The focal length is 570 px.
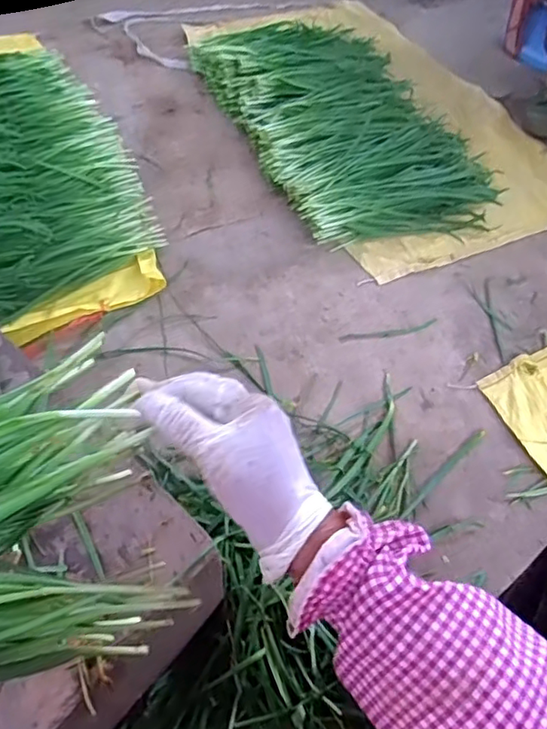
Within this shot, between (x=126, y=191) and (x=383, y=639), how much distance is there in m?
0.944

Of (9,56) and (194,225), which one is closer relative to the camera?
(194,225)

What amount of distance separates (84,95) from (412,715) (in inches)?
49.20

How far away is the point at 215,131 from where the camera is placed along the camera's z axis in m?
1.239

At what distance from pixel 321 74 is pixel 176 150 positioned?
34.3cm

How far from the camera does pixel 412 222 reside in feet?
3.431

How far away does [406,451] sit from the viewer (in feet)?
2.663

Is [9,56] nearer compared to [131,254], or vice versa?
[131,254]

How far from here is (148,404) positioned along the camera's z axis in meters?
0.313

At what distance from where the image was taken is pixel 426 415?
2.792 feet

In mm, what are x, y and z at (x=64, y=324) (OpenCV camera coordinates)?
(-327, -63, 888)

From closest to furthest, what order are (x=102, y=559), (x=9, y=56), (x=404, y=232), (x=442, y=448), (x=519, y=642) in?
(x=519, y=642), (x=102, y=559), (x=442, y=448), (x=404, y=232), (x=9, y=56)

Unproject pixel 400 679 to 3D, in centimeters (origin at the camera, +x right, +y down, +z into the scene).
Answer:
(6.4, 16.0, 28.9)

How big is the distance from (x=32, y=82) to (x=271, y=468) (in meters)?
1.225

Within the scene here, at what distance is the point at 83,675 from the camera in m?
0.448

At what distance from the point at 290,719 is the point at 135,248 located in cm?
74.3

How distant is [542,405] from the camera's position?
0.862 m

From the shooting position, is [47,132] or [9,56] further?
[9,56]

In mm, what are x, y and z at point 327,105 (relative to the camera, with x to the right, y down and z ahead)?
(110, -527, 1157)

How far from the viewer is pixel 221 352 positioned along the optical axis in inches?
35.27

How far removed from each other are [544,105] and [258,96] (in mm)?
627

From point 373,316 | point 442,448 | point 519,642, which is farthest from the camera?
point 373,316

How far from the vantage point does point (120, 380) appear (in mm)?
333
